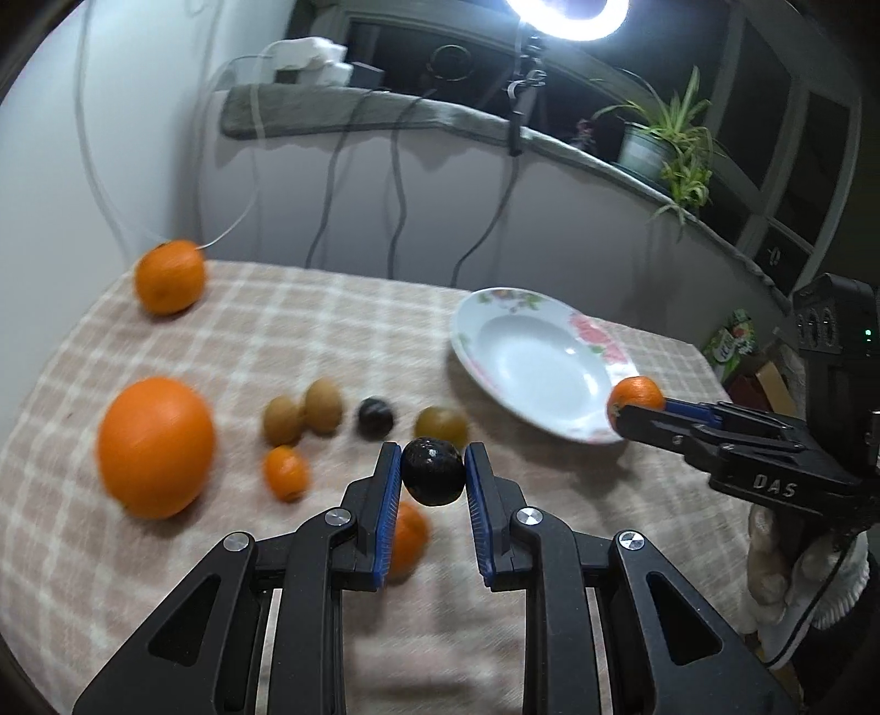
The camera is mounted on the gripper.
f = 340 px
Which way should the camera turn, left or right, for the potted plant to leave the frame before whatever is at the centre of the current view does? -> left
If the camera's far clipping plane were pulled steadily inward, which of the olive-green fruit located at (441, 425) or the potted plant would get clipped first? -> the potted plant
Suppose the olive-green fruit located at (441, 425) and the potted plant swapped spots. In the image, which side of the potted plant would the olive-green fruit located at (441, 425) then be on: right or left? -> right
If this scene were split into depth-ordered layers for compositing, would the layer for the potted plant sit below the layer for the olive-green fruit located at (441, 425)? -> yes
